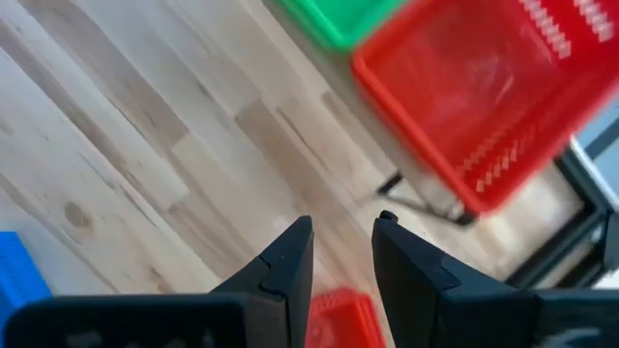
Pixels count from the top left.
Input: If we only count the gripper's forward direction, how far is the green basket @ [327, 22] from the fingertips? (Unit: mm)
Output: 76 mm
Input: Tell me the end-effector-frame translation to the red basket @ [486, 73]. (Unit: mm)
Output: 111 mm to the right, 46 mm up, 134 mm forward
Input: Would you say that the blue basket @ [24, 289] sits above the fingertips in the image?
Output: no
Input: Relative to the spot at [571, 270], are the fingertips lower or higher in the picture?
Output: higher
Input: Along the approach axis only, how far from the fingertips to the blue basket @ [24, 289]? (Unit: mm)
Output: 150 mm
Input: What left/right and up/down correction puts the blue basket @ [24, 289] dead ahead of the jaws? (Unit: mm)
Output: 295 mm to the left, 156 mm down
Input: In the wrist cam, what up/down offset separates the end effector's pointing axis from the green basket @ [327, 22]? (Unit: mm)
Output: 72 mm up
